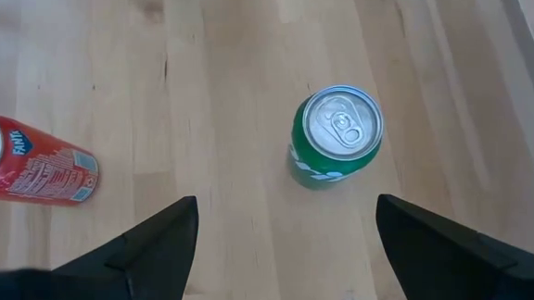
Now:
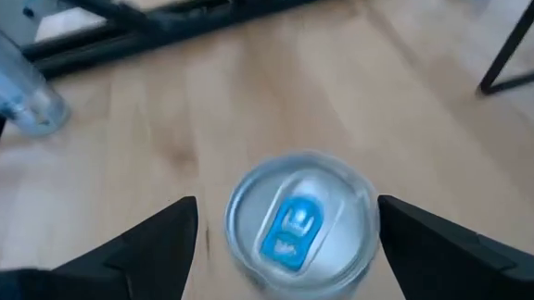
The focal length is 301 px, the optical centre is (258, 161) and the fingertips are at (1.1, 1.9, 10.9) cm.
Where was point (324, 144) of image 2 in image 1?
[261, 14]
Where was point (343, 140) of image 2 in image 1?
[275, 13]
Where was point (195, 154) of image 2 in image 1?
[162, 7]
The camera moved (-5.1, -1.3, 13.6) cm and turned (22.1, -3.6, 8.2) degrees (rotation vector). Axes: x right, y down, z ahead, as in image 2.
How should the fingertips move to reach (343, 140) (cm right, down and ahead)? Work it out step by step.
In image 1: (275, 13)
Lens distortion: small
With the camera's turn undone = (275, 13) rotated by (-22.1, 3.6, -8.2) degrees = (280, 137)
Disparity in x = 280 - 343 = -63 px
Pixels from centre = 280 - 258 = 22 px
Depth = (focal length × move right - pixels from centre × move ahead) / disparity = (301 × (-5.1) - 22 × 13.6) / (-63) = (-1535.1 - 299.2) / (-63) = -1834.3 / (-63) = 29.1 cm
Right of the camera = (x - centre x) × depth / focal length = (343 - 258) × 29.1 / 301 = 8.2 cm
Down from the camera = (y - centre y) × depth / focal length = (140 - 161) × 29.1 / 301 = -2.0 cm
From the fingertips = (right, down, depth) - fingertips = (8.2, -2.0, 29.1) - (1.1, 1.9, 10.9) = (7.1, -3.9, 18.2) cm
Is that point where the fingertips would close? no
